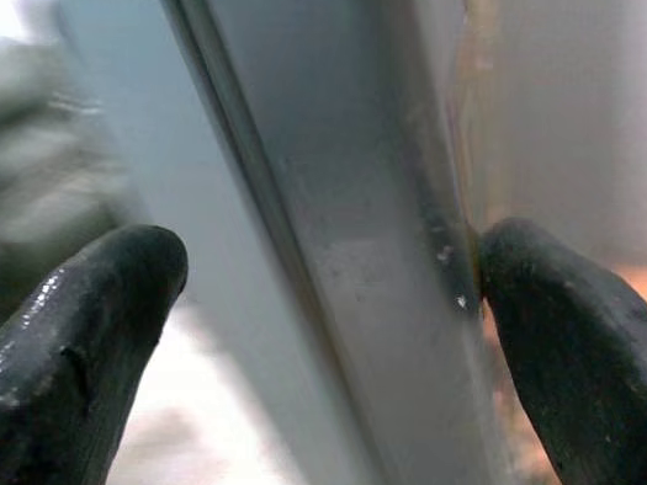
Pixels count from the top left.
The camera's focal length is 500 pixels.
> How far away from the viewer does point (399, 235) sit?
9.4 cm
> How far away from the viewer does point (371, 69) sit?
7.6 cm
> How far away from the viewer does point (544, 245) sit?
8.5 cm
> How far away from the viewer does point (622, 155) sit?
86.1 cm
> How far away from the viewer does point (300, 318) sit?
11.8 cm
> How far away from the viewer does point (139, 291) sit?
8.0 cm
